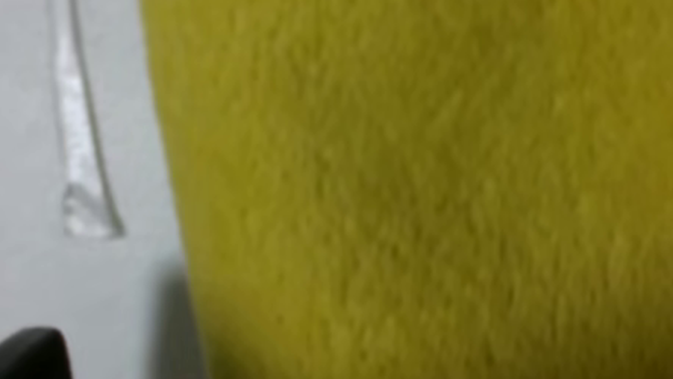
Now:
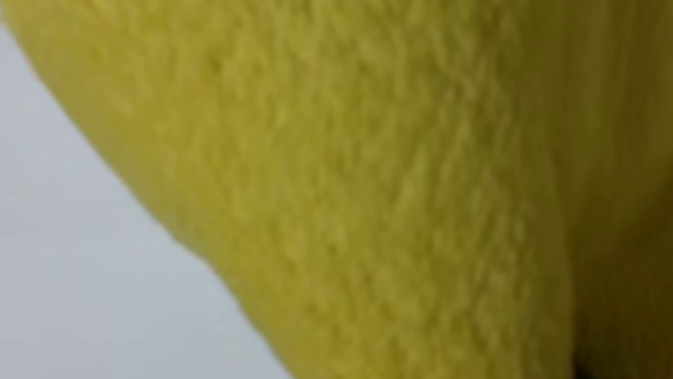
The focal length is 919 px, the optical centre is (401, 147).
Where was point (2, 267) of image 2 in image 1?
out of view
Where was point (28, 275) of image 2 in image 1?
out of view
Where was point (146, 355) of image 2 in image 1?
out of view
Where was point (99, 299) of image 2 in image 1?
out of view
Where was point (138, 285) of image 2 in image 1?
out of view
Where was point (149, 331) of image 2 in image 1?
out of view
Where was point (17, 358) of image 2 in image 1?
out of view
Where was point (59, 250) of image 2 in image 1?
out of view
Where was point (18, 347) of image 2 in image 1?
out of view
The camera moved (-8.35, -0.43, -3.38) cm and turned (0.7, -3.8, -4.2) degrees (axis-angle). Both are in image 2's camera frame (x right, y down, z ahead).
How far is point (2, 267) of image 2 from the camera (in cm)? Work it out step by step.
In image 1: out of view, so can't triangulate
Depth by eye ≈ 21.2 cm
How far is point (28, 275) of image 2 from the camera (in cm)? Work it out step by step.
In image 1: out of view, so can't triangulate
Depth by eye ≈ 21.1 cm
